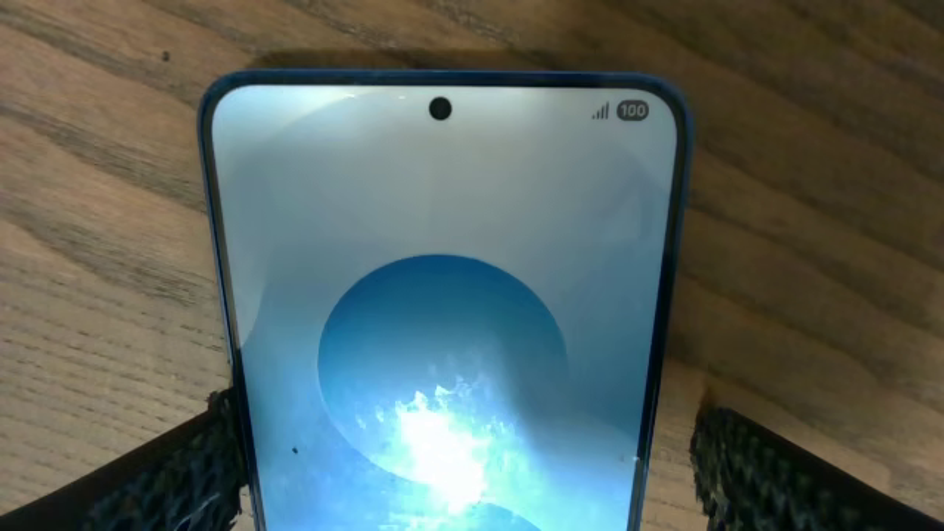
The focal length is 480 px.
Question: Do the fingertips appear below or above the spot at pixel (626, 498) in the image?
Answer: Above.

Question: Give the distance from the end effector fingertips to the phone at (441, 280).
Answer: 3.5 cm.

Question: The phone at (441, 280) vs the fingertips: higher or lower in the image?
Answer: Higher.

